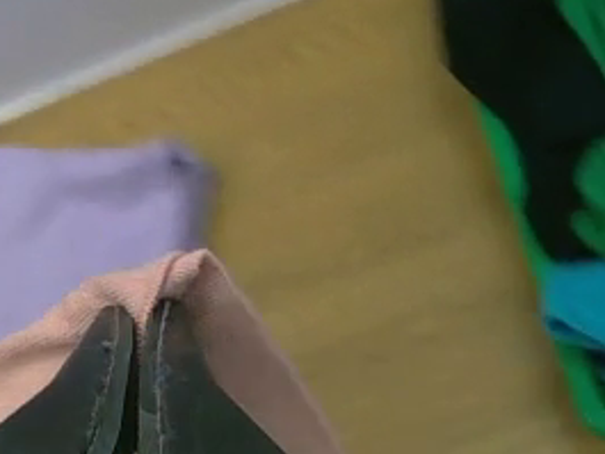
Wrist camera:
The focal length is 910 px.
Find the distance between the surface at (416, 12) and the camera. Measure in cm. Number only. 68
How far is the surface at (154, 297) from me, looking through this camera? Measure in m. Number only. 0.14
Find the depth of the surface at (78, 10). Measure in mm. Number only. 687
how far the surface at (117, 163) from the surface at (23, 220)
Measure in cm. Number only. 8
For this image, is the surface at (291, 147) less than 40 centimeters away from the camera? no
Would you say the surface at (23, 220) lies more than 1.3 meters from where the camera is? no
